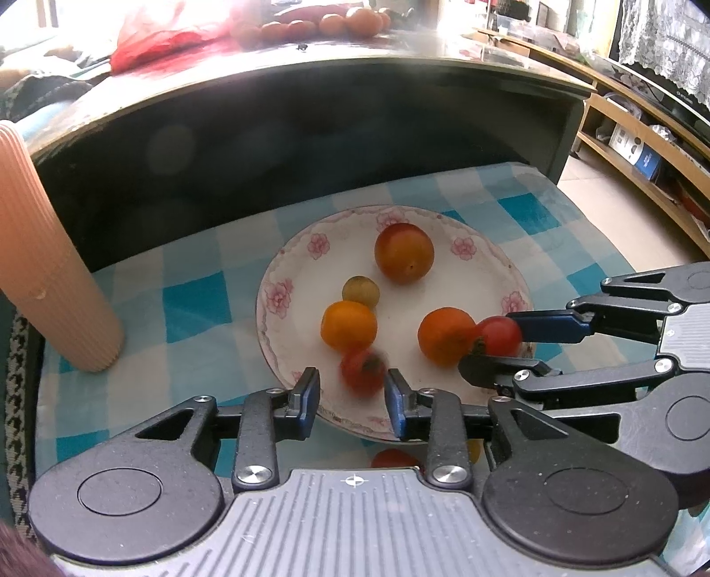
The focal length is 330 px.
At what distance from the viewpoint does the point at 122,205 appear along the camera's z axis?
0.22 metres

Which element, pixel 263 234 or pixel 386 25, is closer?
pixel 263 234

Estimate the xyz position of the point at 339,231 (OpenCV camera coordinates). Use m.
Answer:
(-0.012, -0.054, 0.253)

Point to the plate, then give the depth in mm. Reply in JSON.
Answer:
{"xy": [470, 253], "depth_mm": 244}

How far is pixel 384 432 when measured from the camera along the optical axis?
0.519 ft

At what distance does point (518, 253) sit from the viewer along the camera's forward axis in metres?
0.28

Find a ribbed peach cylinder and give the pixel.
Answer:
(48, 275)

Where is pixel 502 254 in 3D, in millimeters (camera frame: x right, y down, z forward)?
(109, -35, 228)

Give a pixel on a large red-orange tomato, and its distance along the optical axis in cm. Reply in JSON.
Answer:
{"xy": [404, 253], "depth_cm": 22.1}

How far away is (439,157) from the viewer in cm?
31.3

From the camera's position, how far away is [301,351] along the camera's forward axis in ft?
0.66

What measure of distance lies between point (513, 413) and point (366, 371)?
0.10m

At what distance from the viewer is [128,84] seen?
0.757 feet

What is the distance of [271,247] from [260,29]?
10.34 inches

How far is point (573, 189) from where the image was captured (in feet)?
2.96

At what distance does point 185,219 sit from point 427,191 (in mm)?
233

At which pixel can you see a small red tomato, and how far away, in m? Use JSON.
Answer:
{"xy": [363, 372], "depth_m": 0.174}

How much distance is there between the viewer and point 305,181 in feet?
0.93

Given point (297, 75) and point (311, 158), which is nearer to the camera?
point (297, 75)

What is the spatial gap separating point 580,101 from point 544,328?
0.35 m

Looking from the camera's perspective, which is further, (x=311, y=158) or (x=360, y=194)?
(x=360, y=194)
